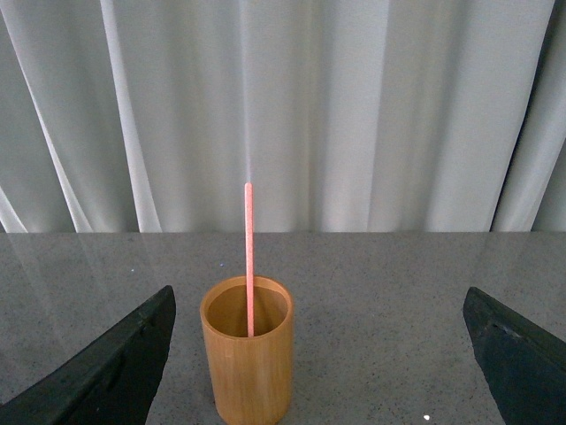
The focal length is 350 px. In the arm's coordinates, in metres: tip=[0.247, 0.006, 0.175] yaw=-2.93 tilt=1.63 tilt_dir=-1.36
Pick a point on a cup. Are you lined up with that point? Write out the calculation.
Cup: pixel (250, 369)
Going straight down, the gripper lands: below the picture
Error right in the picture ≈ -0.041 m
Error up in the picture ≈ 0.125 m
Picture right, in the arm's axes = (cos(yaw), sin(yaw)) = (cos(-2.93), sin(-2.93)) = (-0.978, -0.210)
Picture up, in the arm's axes = (-sin(yaw), cos(yaw)) = (0.210, -0.978)
Move = error right * picture right + error up * picture up = -0.041 * (-0.978, -0.210) + 0.125 * (0.210, -0.978) = (0.066, -0.114) m
New position = tip + move = (0.247, 0.006) + (0.066, -0.114) = (0.313, -0.108) m
Distance to move = sqrt(0.066^2 + (-0.114)^2) = 0.132 m
Lined up (within 0.02 m)? 0.132 >= 0.02, so no
